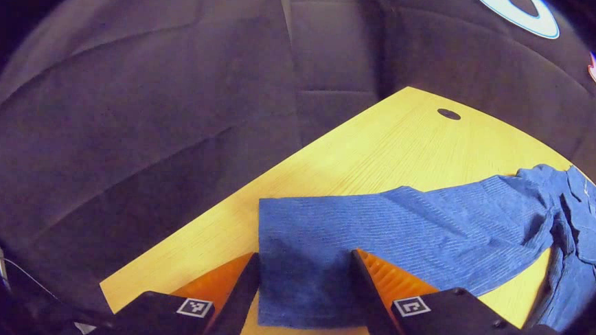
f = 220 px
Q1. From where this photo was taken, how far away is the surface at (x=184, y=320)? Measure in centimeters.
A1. 5.5 centimeters

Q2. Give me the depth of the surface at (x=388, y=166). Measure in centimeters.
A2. 24.5 centimeters

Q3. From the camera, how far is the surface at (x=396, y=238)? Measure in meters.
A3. 0.164 meters

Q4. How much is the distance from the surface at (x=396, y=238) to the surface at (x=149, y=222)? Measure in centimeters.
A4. 57.4 centimeters

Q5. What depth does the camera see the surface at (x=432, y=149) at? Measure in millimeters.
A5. 267 millimeters

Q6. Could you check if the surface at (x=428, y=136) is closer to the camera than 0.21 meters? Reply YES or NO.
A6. NO

